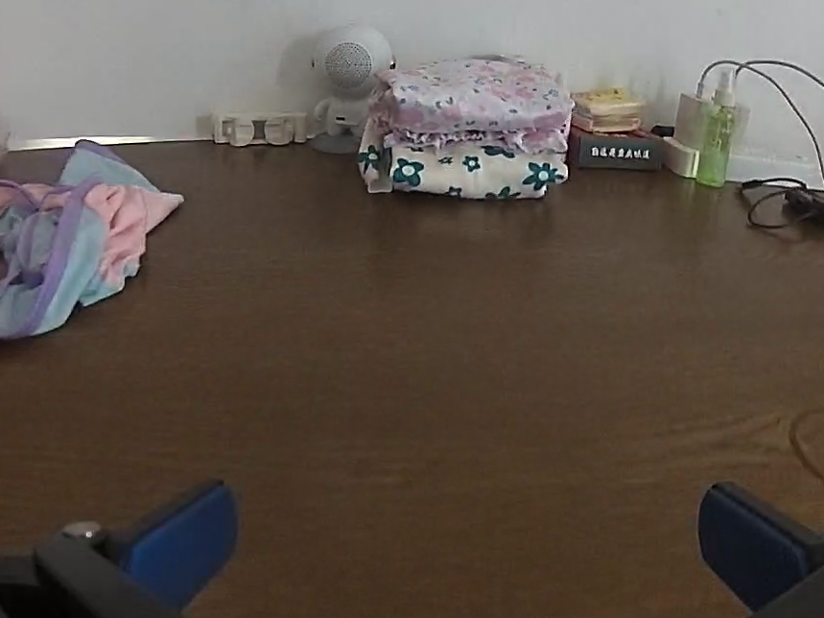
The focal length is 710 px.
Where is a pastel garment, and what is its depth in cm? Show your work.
Position in the image: (478, 173)
Edge pixels: (358, 151), (550, 189)
Size in pixels = sqrt((550 - 358)**2 + (189 - 151)**2) = 196 px
True size ~ 16.6 cm
Depth = focal length * true size / size in pixels = 710 * 16.6 / 196 = 60.1 cm
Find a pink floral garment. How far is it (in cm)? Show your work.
Position in the image: (509, 103)
Edge pixels: (375, 99), (572, 107)
Size in pixels = sqrt((572 - 375)**2 + (107 - 99)**2) = 197 px
True size ~ 16.5 cm
Depth = focal length * true size / size in pixels = 710 * 16.5 / 197 = 59.5 cm
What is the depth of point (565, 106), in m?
0.580
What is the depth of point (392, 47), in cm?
73.8
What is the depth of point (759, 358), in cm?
38.6
